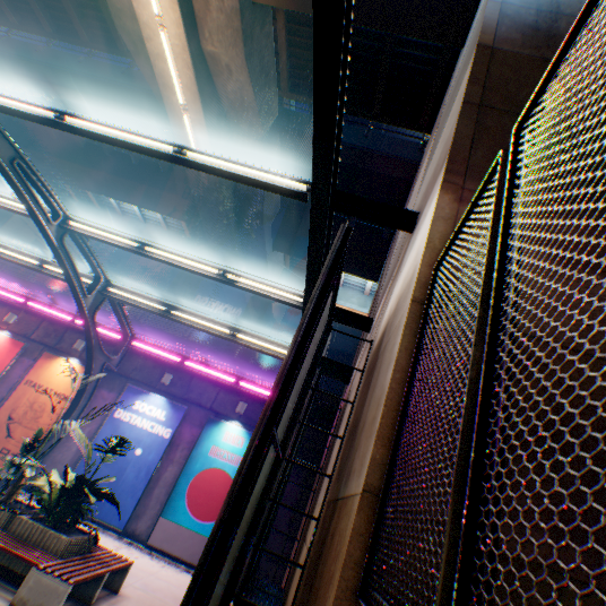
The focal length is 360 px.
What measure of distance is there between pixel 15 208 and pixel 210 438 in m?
9.52

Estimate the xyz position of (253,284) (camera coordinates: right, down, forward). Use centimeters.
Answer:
(-121, -46, 895)

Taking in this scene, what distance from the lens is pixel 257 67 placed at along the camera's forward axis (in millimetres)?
11507

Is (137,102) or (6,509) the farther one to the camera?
(137,102)

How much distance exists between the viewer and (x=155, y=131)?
703 inches

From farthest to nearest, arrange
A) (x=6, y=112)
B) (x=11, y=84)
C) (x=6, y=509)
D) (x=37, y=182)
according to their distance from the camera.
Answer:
(x=11, y=84)
(x=37, y=182)
(x=6, y=509)
(x=6, y=112)

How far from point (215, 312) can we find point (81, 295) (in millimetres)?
29126

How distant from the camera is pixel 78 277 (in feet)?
36.1

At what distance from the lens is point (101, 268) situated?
38.6 ft

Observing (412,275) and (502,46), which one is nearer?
(412,275)

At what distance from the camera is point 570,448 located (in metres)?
2.43

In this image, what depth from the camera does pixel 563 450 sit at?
2428 millimetres

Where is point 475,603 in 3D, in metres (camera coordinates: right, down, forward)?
(0.44, 0.76, 0.91)

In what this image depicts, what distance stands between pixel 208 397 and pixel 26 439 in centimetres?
694

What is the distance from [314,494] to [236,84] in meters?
12.4

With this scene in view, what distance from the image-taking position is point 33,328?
1576cm

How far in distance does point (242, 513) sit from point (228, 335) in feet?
28.1

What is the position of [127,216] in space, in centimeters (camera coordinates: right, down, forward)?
(-1211, -597, 2519)

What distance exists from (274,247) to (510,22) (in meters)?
14.9

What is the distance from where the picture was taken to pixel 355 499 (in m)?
2.41

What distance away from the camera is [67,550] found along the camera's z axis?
269 inches

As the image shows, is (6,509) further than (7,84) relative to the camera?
No

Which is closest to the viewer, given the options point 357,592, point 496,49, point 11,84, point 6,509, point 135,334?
point 357,592
